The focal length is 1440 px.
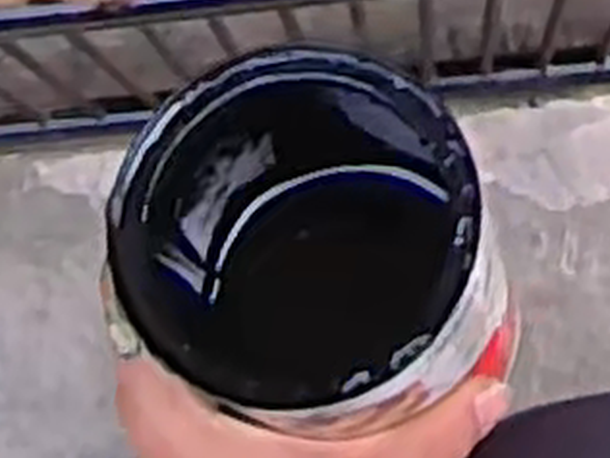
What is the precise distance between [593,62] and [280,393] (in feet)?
4.039

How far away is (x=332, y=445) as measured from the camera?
42.1 cm

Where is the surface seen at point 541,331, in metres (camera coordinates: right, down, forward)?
(0.302, 0.131, 1.838)

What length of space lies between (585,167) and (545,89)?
0.215 m

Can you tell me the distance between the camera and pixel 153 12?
1.169 metres

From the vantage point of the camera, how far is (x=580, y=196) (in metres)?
1.782

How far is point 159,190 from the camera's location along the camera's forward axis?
1.292ft

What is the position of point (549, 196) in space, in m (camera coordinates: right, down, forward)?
(0.303, -0.041, 1.788)

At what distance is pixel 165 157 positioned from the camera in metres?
0.393

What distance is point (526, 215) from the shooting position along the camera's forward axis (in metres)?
1.734

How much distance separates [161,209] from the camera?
0.397 m

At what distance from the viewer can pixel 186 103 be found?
39.7 centimetres

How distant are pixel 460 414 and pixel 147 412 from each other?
9.4cm

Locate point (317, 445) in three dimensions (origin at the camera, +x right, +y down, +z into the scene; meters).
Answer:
(0.004, 0.064, 0.422)

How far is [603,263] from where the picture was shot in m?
1.809
